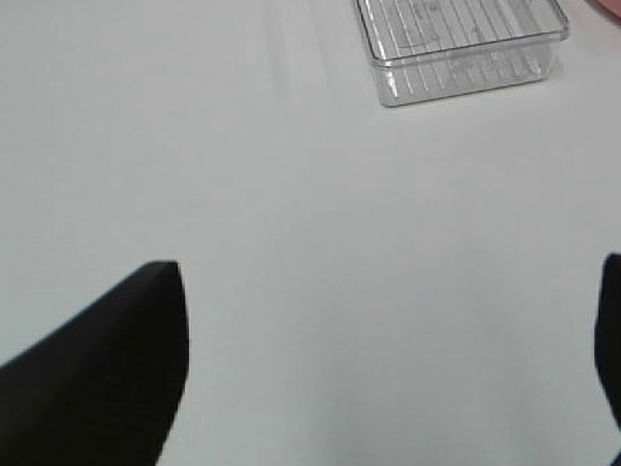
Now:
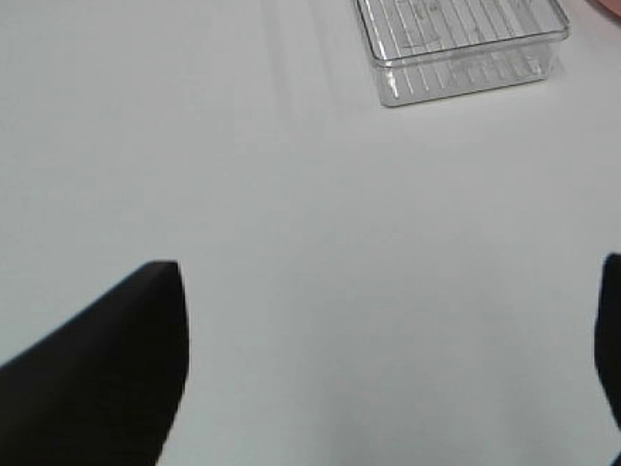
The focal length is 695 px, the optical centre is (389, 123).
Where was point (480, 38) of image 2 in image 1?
[480, 39]
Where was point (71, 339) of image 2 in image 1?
on the gripper
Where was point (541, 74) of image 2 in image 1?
[540, 74]
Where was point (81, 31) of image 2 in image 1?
[80, 31]
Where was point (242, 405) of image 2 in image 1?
[242, 405]
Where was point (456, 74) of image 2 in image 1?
[456, 74]
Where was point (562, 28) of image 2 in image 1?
[562, 29]
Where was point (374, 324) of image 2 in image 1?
[374, 323]
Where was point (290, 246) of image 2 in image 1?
[289, 246]
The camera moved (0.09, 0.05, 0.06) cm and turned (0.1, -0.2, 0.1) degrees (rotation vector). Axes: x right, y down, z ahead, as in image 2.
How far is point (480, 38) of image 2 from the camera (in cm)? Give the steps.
In image 1: (480, 39)
Lens distortion: small
Without the rotation = (480, 39) rotated by (-0.1, 0.2, -0.1) degrees = (482, 40)
Shift in x = 482 - 480 = 2 px, too small to triangulate
Depth ≈ 44.4 cm
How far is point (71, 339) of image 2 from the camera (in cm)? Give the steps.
In image 1: it moves with the camera, so can't triangulate
Depth ≈ 8.9 cm
